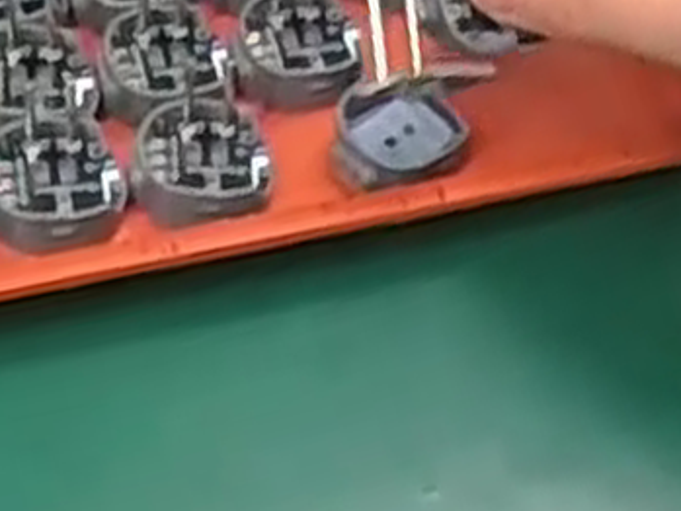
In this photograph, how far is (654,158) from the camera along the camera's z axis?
32.5 centimetres

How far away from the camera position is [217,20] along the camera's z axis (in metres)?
0.34

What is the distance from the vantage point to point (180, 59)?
0.33 meters

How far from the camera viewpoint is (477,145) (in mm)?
335

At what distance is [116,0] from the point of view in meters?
0.34

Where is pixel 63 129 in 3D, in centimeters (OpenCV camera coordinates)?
(-5.6, -2.6, 31.7)

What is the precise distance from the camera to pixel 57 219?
306 mm

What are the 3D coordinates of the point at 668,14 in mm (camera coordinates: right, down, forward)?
(56, -41, 267)

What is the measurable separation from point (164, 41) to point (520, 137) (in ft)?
0.26

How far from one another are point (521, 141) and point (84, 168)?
0.304ft

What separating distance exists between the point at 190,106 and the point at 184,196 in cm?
2.1

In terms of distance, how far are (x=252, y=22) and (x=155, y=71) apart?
0.03m

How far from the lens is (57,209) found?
12.11 inches

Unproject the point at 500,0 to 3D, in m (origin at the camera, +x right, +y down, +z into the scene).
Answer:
(0.030, -0.048, 0.294)

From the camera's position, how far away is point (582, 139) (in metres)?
0.33

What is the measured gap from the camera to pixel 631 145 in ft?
1.08

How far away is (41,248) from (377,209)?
0.07 metres

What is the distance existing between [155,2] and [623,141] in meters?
0.10
